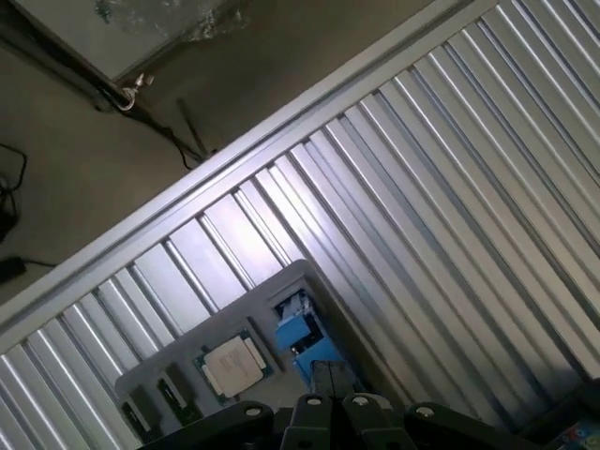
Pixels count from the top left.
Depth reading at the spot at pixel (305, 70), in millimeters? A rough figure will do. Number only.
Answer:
1185
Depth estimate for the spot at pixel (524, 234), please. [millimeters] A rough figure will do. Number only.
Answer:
332
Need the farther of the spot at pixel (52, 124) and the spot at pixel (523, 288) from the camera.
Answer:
spot at pixel (52, 124)
